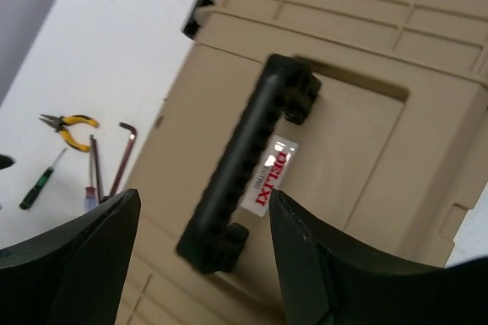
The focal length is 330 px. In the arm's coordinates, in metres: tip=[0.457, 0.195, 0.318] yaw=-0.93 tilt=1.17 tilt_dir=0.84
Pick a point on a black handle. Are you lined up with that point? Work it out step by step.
Black handle: at (211, 244)
Where the gripper would land if it went straight down: (267, 213)
Offset right in the image ~ -0.020 m
Offset up in the image ~ -0.021 m
Image right, in the arm's axes = (cos(yaw), sin(yaw)) = (cos(-0.93), sin(-0.93)) = (0.598, -0.802)
Image up, in the arm's axes = (-sin(yaw), cos(yaw)) = (0.802, 0.598)
Move = offset right * image right + offset up * image up = -0.020 * (0.598, -0.802) + (-0.021) * (0.802, 0.598) = (-0.029, 0.003) m
Goal = tip + move = (0.457, 0.195) + (-0.029, 0.003) = (0.428, 0.198) m
Length of the move = sqrt((-0.029)**2 + 0.003**2) = 0.029 m
Lined up (within 0.02 m)? 0.029 >= 0.02, so no
